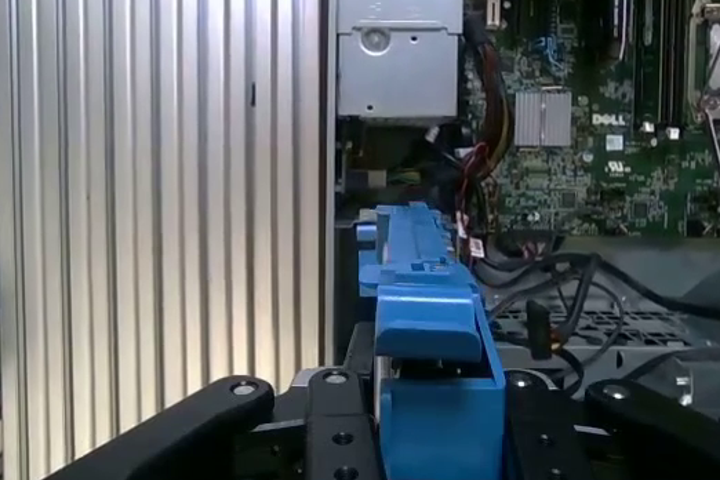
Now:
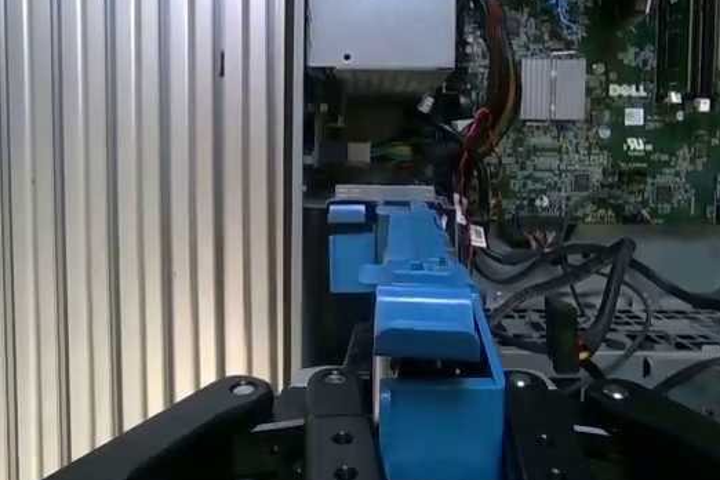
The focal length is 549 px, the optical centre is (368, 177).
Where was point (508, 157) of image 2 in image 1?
[504, 178]
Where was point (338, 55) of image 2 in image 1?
[363, 106]
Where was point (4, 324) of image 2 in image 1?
[63, 323]
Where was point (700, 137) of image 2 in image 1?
[671, 160]
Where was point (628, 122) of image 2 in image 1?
[609, 147]
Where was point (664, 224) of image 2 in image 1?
[641, 236]
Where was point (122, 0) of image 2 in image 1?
[166, 40]
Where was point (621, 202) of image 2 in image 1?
[603, 217]
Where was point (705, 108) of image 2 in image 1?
[675, 136]
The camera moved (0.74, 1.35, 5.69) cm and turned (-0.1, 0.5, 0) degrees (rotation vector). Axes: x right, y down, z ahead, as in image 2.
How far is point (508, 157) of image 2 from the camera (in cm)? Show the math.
Match in image 1: (504, 178)
Lens distortion: small
Without the rotation = (504, 178) rotated by (0.1, -0.5, 0) degrees = (499, 177)
Shift in y = 177 - 157 = 20 px
Pixels from centre = 177 - 177 = 0 px
Depth = (focal length · move down - pixels from centre · move ahead) / shift = (549 · 1.35 - 0 · 5.69) / 20 = (741.15 - 0) / 20 = 741.15 / 20 = 37.1 cm
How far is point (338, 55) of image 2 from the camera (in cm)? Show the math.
Match in image 1: (363, 106)
Lens distortion: small
Without the rotation = (363, 106) rotated by (0.1, -0.5, 0) degrees = (358, 105)
Shift in y = 105 - 55 = 50 px
Pixels from centre = 105 - 177 = -72 px
Depth = (focal length · move down - pixels from centre · move ahead) / shift = (549 · 1.35 - (-72) · 5.69) / 50 = (741.15 - (-409.68)) / 50 = 1150.83 / 50 = 23.0 cm
